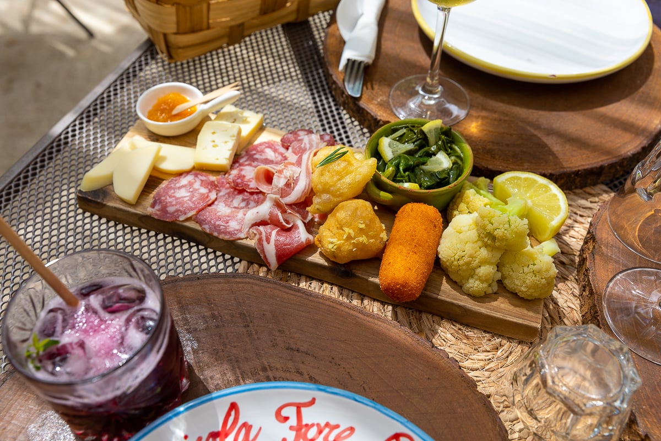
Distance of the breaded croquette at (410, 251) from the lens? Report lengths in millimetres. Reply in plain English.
The distance between the lens and the breaded croquette at (410, 251) is 654 mm.
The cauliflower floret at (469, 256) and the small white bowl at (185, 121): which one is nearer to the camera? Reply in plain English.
Of the two, the cauliflower floret at (469, 256) and the small white bowl at (185, 121), the one nearest the camera is the cauliflower floret.
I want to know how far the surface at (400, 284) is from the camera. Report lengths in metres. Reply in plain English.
The depth of the surface at (400, 284) is 0.639 m.
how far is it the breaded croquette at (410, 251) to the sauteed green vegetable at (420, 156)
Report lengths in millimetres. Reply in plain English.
A straight line from the breaded croquette at (410, 251) to the sauteed green vegetable at (420, 156) would be 103 mm long.
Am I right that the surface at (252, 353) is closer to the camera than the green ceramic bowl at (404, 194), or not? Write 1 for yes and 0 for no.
1
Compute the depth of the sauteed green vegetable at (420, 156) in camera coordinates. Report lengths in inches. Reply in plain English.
The sauteed green vegetable at (420, 156) sits 28.1 in from the camera.
